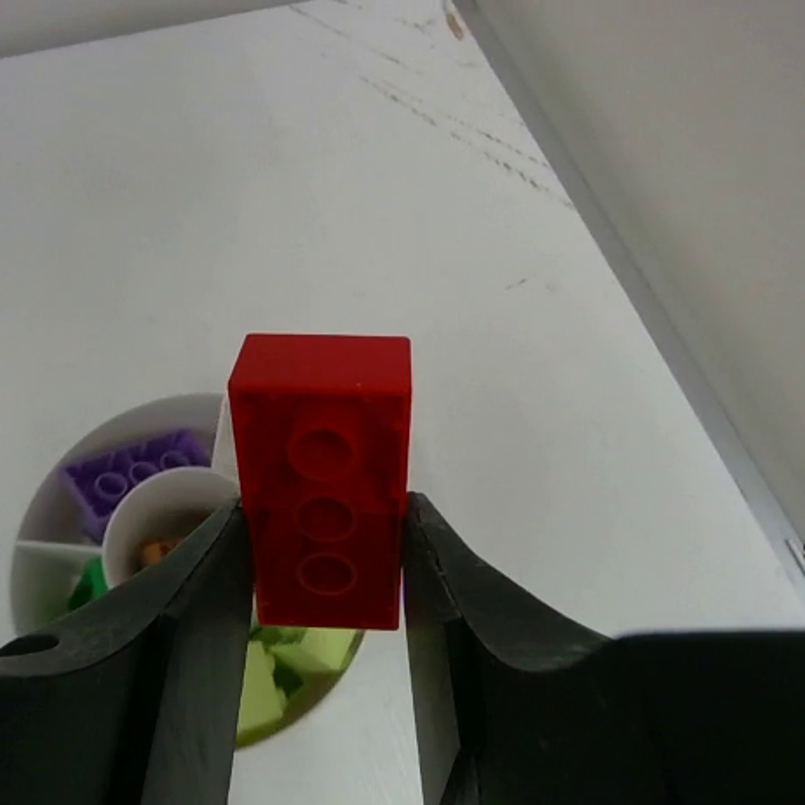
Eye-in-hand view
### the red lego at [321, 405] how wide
1.2 in or so.

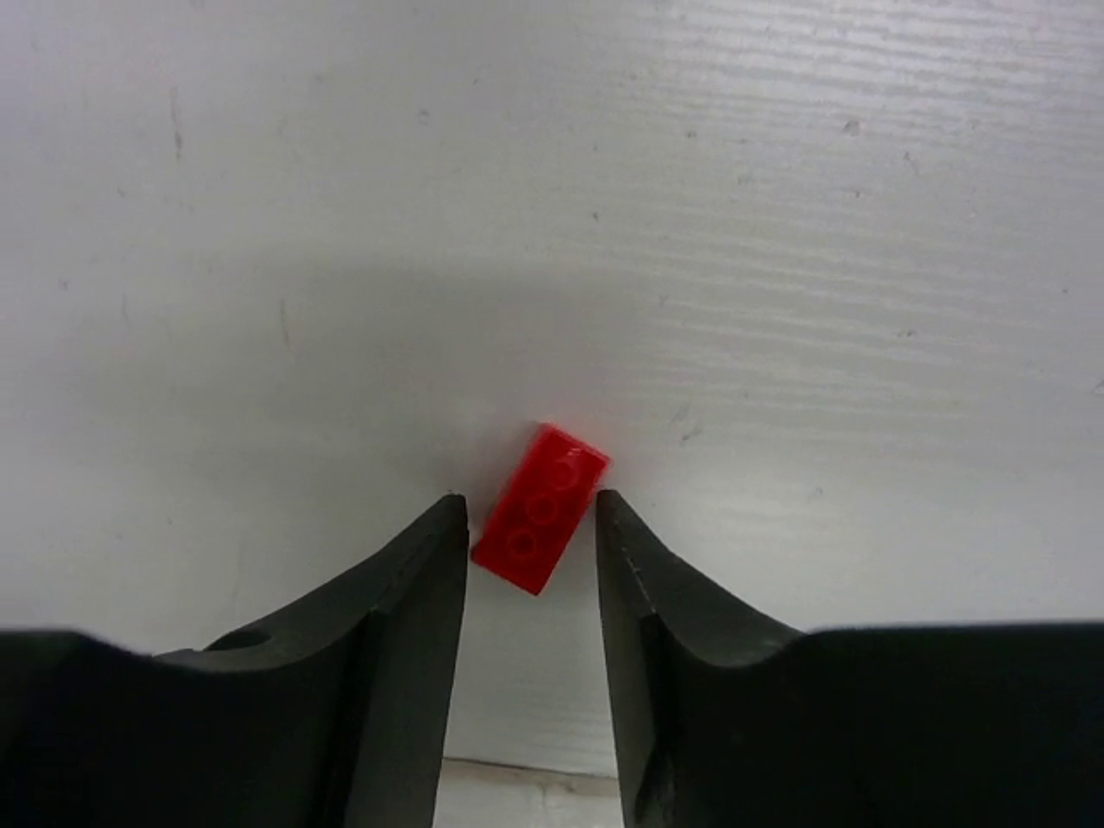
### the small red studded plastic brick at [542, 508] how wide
0.7 in or so.

